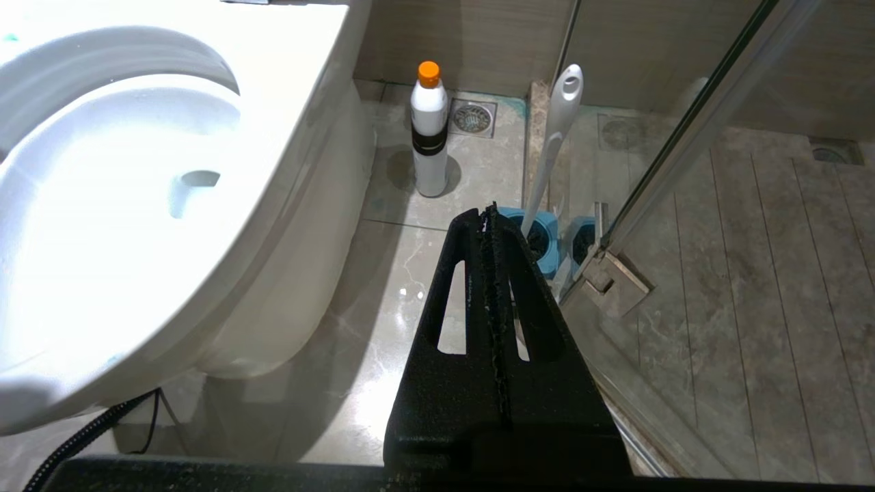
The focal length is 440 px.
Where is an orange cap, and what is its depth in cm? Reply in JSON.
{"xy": [429, 70], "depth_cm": 62.8}
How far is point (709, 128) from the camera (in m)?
0.276
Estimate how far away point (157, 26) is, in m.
0.486
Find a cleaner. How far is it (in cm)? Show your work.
Position in the image: (429, 103)
Edges: (412, 128), (447, 128)
Size in pixels = 447 - 412 = 35 px
Actual size ~ 5.4 cm
Depth = focal length * actual size / size in pixels = 440 * 5.4 / 35 = 67.9 cm
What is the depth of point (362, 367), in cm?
69.2
